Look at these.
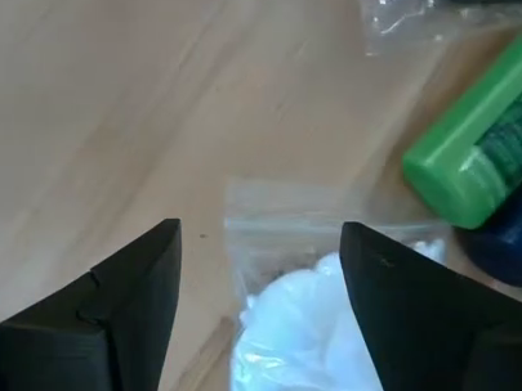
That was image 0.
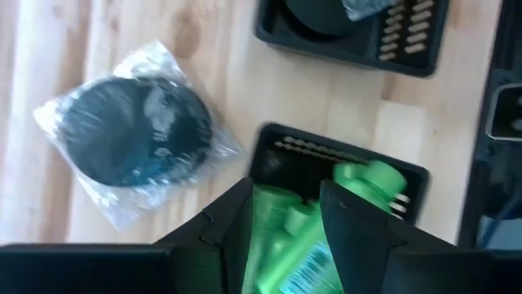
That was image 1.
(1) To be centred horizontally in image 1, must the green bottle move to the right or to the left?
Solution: Left.
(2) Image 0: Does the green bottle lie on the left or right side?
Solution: Right.
